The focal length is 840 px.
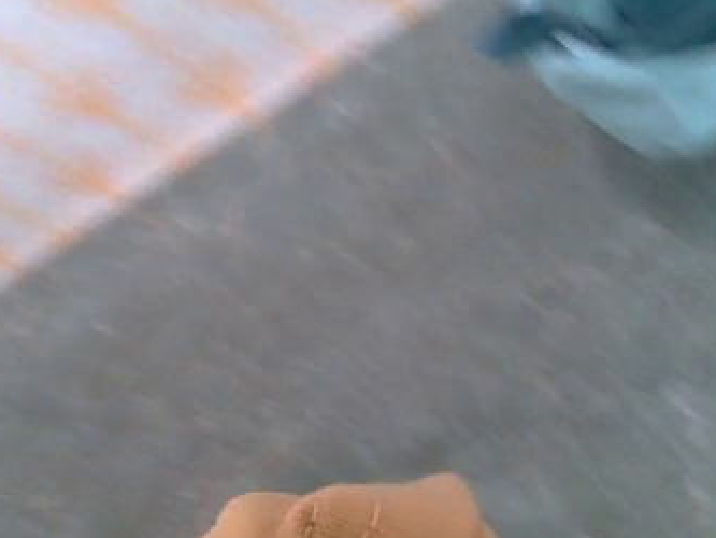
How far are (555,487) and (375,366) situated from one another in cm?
12.8

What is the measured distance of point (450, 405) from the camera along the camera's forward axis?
1.533 ft

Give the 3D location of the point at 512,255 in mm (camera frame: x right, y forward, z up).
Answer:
(85, 476, 7)

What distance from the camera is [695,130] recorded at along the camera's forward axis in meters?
0.353

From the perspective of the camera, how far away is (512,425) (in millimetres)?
445

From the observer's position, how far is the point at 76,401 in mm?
637

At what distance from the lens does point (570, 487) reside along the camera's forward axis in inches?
16.51

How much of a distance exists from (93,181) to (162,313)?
135 mm

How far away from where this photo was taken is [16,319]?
2.338 feet

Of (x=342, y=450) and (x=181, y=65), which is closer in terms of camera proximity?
(x=342, y=450)

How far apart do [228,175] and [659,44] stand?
13.00 inches

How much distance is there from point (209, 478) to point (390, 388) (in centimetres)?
14.4

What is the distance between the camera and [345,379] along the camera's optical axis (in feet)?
1.672

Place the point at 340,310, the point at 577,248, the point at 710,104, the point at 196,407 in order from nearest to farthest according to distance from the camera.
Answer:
the point at 710,104 < the point at 577,248 < the point at 340,310 < the point at 196,407

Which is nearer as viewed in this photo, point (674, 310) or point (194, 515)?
point (674, 310)

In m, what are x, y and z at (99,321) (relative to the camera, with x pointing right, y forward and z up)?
(-0.205, 0.651, -0.042)

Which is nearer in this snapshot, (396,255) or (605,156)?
(605,156)

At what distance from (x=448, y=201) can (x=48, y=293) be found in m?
0.373

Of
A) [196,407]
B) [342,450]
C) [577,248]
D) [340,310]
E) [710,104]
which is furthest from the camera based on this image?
[196,407]

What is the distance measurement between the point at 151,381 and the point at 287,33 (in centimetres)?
26.3

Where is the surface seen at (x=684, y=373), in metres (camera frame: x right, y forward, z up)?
(0.154, 0.409, -0.050)

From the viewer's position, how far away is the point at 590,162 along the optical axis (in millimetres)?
469

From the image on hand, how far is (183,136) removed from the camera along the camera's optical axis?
2.115 feet
